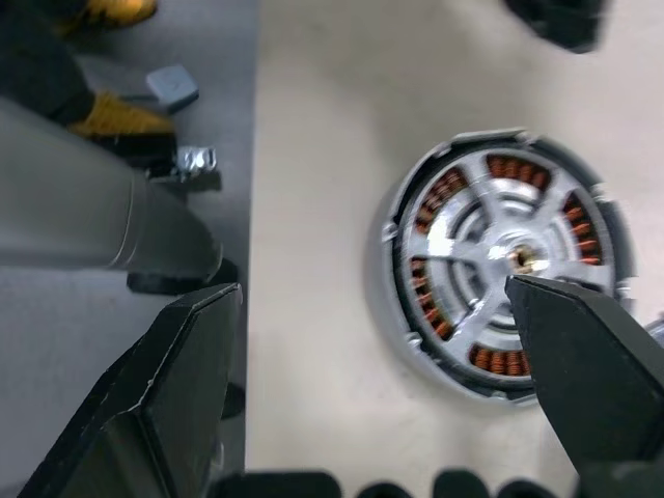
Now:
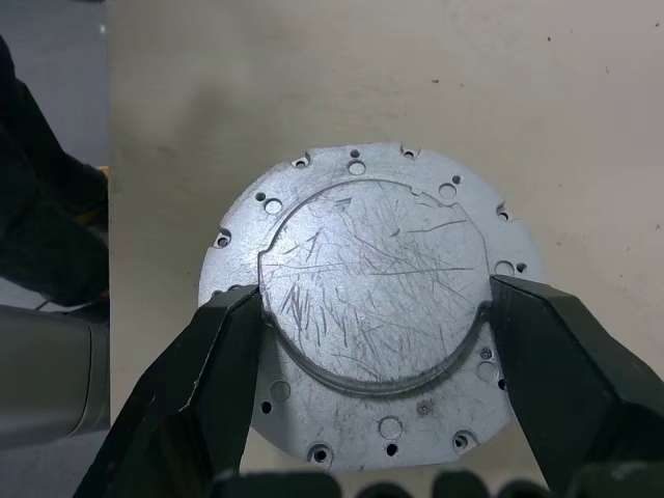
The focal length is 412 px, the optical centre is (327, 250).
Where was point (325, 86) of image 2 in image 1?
[479, 42]
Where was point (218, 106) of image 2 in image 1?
[381, 28]
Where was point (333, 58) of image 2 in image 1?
[491, 14]
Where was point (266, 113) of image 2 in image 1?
[423, 52]
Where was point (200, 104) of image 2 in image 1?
[365, 20]
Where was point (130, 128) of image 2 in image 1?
[295, 23]
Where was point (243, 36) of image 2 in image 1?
out of view
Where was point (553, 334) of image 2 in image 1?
on the gripper
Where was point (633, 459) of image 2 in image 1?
on the gripper
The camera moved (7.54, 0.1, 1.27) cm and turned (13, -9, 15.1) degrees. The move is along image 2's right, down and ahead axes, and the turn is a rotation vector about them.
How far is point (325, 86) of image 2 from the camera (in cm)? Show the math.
In image 1: (479, 42)
Lens distortion: small
Without the rotation = (479, 42) rotated by (-13, 9, -15.1) degrees = (491, 101)
Parallax in x = 491 - 325 = 166 px
Pixels from centre = 491 - 327 = 164 px
Depth = (focal length × move right - pixels from centre × move ahead) / parallax = (412 × 7.54 - 164 × 1.27) / 166 = (3106.48 - 208.28) / 166 = 2898.2 / 166 = 17.5 cm
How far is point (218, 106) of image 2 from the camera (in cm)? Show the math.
In image 1: (381, 28)
Lens distortion: small
Without the rotation = (381, 28) rotated by (-13, 9, -15.1) degrees = (395, 119)
Parallax in x = 395 - 218 = 177 px
Pixels from centre = 395 - 327 = 68 px
Depth = (focal length × move right - pixels from centre × move ahead) / parallax = (412 × 7.54 - 68 × 1.27) / 177 = (3106.48 - 86.36) / 177 = 3020.12 / 177 = 17.1 cm
